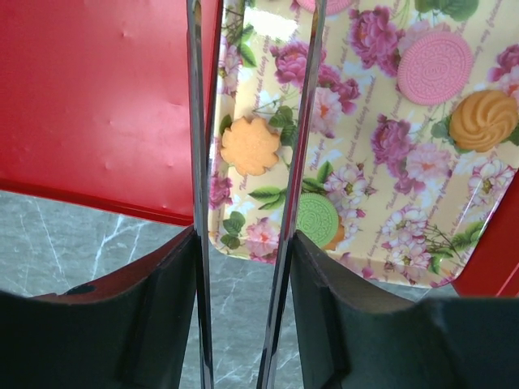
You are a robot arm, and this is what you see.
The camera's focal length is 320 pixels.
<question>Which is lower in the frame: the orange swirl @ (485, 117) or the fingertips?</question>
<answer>the fingertips</answer>
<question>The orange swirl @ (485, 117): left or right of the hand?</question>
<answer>right</answer>
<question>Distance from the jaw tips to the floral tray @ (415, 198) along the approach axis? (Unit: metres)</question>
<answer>0.077</answer>
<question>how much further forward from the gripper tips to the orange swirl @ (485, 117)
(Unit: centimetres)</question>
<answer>9.1</answer>
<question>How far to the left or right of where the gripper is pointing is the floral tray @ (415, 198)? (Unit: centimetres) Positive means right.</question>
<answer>+12.9</answer>
